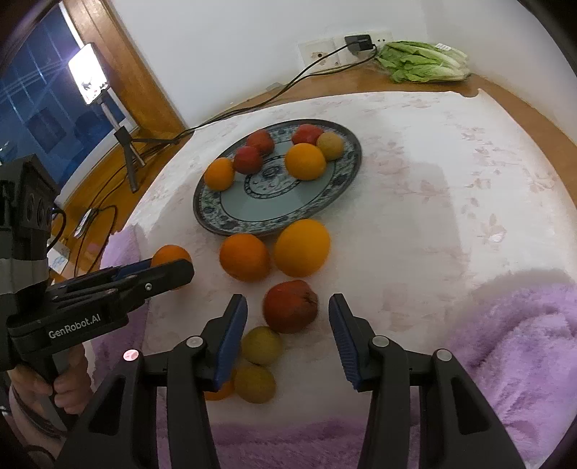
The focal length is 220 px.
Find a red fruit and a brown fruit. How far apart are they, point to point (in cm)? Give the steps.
Red fruit: pixel (247, 162), depth ≈ 21.0 cm
Brown fruit: pixel (289, 305), depth ≈ 11.4 cm
Difference in the image plane ≈ 12.1 cm
Depth difference = 21.0 − 11.4 = 9.6 cm
Straight-line distance = √(difference in the image plane² + depth difference²) = √(12.1² + 9.6²) = 15.4 cm
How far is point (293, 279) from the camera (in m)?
0.153
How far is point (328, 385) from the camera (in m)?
0.107
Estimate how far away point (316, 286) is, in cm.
14.5
